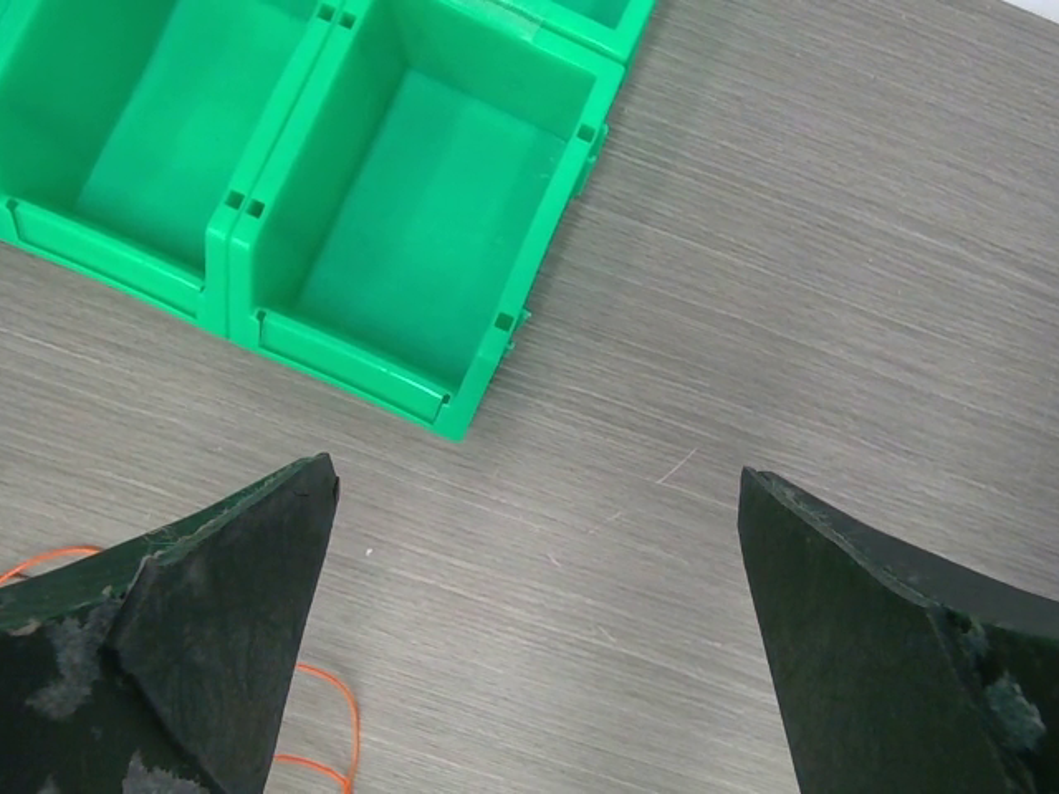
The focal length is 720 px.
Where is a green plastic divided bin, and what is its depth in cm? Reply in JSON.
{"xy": [432, 156], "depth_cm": 38.0}
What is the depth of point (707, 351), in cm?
38.7
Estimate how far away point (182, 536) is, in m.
0.10
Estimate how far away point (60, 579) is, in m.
0.09
